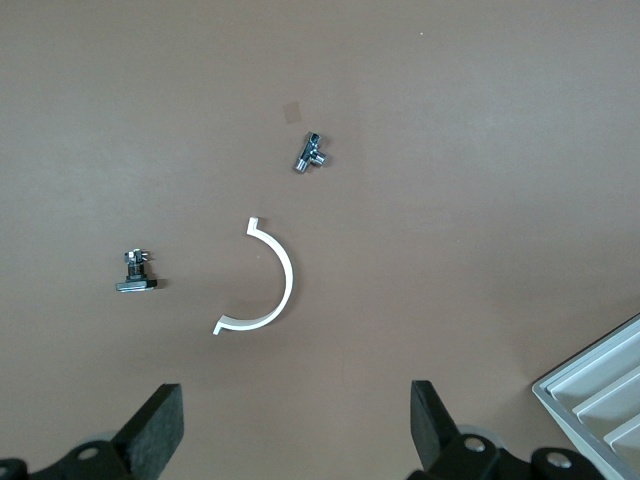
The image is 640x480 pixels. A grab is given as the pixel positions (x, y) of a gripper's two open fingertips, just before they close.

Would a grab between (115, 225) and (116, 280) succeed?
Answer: No

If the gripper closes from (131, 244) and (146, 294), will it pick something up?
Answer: Yes

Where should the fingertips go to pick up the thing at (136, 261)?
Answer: [[127, 246], [147, 294]]

